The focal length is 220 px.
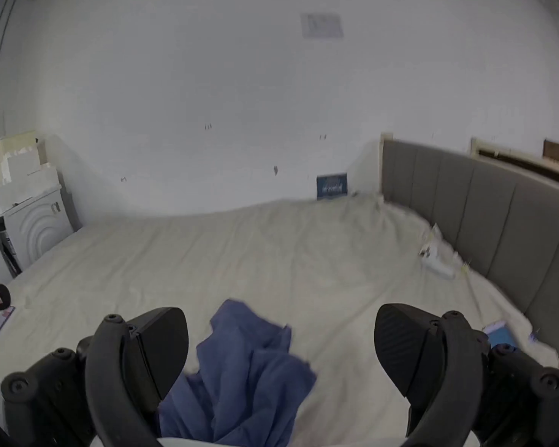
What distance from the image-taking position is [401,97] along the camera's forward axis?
983mm

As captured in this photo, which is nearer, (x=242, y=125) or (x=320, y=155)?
(x=242, y=125)

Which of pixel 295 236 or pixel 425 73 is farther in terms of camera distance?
pixel 425 73

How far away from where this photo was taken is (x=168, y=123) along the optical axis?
3.358ft

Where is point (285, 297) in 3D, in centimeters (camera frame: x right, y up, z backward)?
(1.5, -18.9, -53.2)

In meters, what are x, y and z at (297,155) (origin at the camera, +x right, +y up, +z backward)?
(0.097, 0.369, -1.131)

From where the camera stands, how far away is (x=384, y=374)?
308mm

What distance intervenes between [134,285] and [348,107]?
4.165 ft

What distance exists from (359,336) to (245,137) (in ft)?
3.401

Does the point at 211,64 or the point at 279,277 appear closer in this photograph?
the point at 279,277

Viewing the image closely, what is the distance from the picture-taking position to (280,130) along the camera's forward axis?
107.2cm

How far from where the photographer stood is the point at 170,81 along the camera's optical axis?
92.1 centimetres

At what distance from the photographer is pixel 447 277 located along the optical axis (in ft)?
1.519

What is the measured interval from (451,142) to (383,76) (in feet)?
2.183

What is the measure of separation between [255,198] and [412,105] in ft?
3.628

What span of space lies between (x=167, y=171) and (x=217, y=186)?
0.326 meters

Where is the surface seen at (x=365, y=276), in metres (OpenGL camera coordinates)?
(0.231, -0.146, -0.549)

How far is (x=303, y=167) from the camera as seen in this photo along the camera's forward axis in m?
1.160

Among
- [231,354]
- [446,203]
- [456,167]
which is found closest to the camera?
[231,354]

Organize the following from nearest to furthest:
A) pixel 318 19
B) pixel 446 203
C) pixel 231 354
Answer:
1. pixel 231 354
2. pixel 446 203
3. pixel 318 19

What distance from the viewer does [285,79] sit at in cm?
95.7

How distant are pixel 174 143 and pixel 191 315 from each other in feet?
3.165

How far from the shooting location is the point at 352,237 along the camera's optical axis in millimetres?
740
